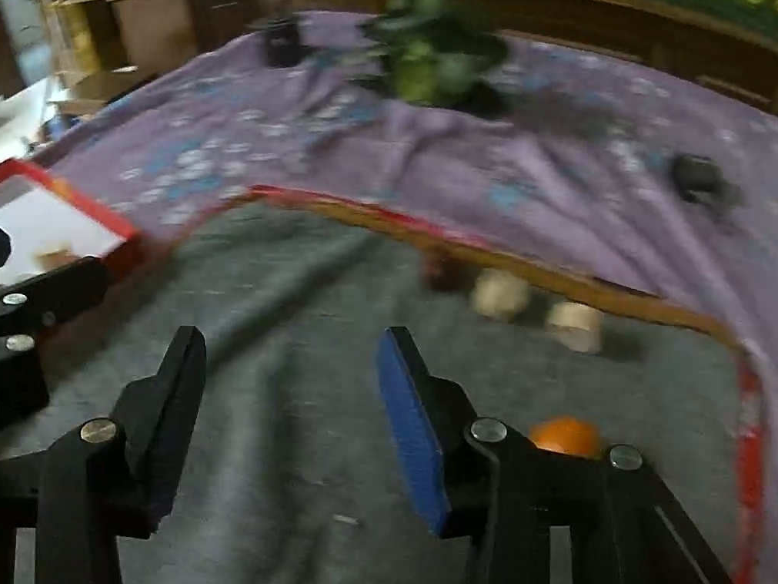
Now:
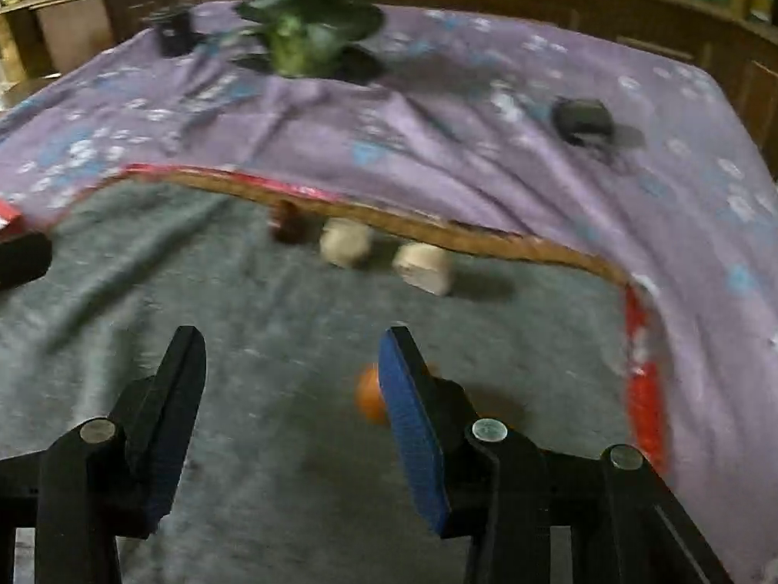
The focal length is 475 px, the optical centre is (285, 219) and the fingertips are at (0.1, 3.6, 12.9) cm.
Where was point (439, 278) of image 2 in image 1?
[591, 338]
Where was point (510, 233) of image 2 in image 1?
[642, 292]
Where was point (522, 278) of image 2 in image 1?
[657, 340]
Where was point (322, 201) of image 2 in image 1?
[471, 247]
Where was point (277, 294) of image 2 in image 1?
[433, 345]
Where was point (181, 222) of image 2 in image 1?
[325, 257]
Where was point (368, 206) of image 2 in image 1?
[516, 256]
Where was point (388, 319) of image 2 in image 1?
[540, 375]
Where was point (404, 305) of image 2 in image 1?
[555, 362]
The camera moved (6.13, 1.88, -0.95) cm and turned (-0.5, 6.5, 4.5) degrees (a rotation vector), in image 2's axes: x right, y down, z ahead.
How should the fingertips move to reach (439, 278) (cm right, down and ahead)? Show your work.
Same point in image 1: (591, 338)
Lens distortion: too large to triangulate
Depth ≈ 23.0 cm
Right of the camera ≈ 7.7 cm
Down from the camera ≈ 3.0 cm
From the fingertips = (right, down, depth) − fingertips = (7.7, 3.0, 23.0) − (0.1, 3.6, 12.9) = (7.6, -0.6, 10.1) cm
Is that point where the fingertips would close? no
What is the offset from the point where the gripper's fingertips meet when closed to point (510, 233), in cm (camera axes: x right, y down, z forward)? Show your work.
Same point in image 1: (642, 292)
Lens distortion: too large to triangulate
Depth ≈ 25.9 cm
Right of the camera ≈ 13.3 cm
Down from the camera ≈ 0.8 cm
From the fingertips = (right, down, depth) − fingertips = (13.3, 0.8, 25.9) − (0.1, 3.6, 12.9) = (13.2, -2.8, 13.0) cm
Is that point where the fingertips would close? no
